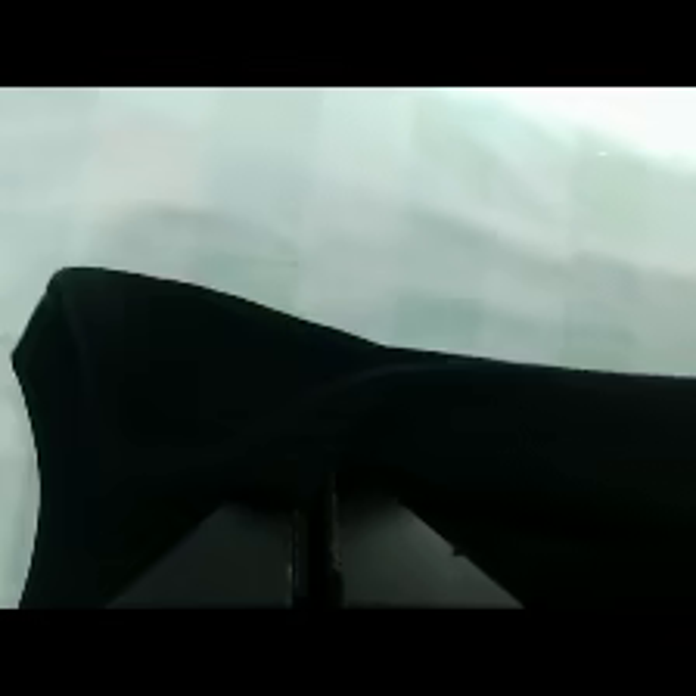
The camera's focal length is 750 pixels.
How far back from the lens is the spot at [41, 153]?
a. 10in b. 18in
a.
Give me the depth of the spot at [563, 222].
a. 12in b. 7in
a.
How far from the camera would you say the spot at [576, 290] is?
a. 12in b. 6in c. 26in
a.
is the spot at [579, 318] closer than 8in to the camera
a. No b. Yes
a.
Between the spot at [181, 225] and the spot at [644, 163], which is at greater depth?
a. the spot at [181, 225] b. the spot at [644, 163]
b.
